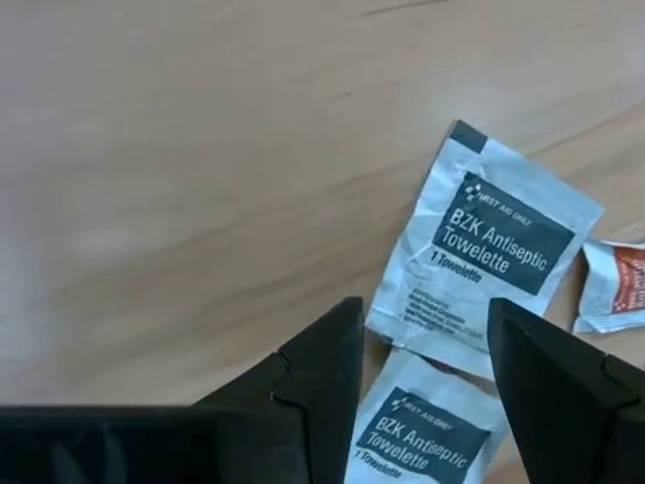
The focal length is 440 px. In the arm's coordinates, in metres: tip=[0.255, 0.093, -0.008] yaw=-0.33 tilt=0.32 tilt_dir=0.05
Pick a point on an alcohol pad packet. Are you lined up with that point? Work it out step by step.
Alcohol pad packet: at (432, 425)
Spot straight below the gripper: (425, 322)
Offset right in the image ~ 0.001 m
Offset up in the image ~ -0.028 m
Image right, in the arm's axes = (cos(yaw), sin(yaw)) = (cos(-0.33), sin(-0.33)) = (0.946, -0.324)
Image up, in the arm's axes = (-sin(yaw), cos(yaw)) = (0.324, 0.946)
Move = offset right * image right + offset up * image up = 0.001 * (0.946, -0.324) + (-0.028) * (0.324, 0.946) = (-0.008, -0.027) m
Target = tip + move = (0.255, 0.093) + (-0.008, -0.027) = (0.247, 0.066) m
Length of the move = sqrt((-0.008)**2 + (-0.027)**2) = 0.028 m
Lined up (within 0.02 m)? 0.028 >= 0.02, so no
